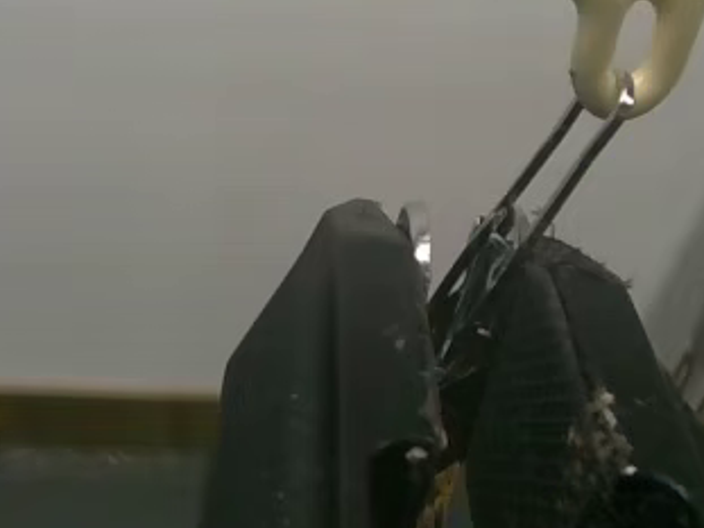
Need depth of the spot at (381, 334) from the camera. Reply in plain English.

Seen from the camera, the spot at (381, 334) lies at a depth of 0.072 m.

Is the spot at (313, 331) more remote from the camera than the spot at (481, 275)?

No.

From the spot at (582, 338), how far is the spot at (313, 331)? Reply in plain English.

A string stretched from the spot at (582, 338) to the spot at (313, 331) would measure 0.023 m.

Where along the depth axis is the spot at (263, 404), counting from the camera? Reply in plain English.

The spot at (263, 404) sits 0.069 m from the camera.

